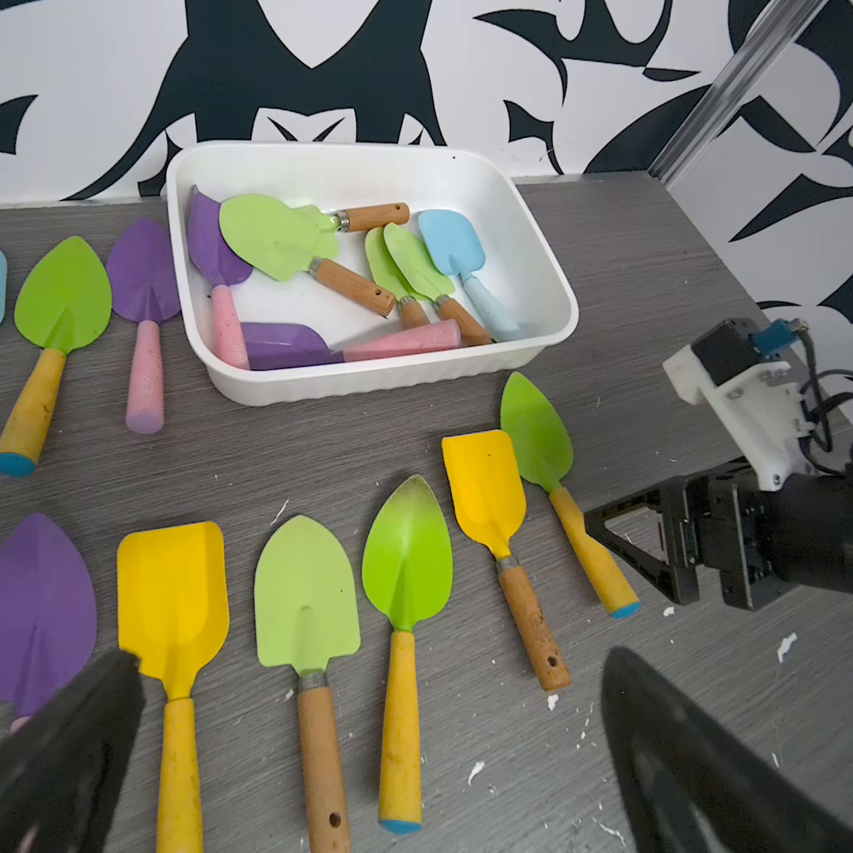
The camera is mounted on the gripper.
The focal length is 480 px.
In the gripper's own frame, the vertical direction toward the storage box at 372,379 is down.
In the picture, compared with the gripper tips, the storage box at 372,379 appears higher.
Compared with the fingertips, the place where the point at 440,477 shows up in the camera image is higher.
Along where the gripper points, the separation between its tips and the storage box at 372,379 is 0.299 meters.
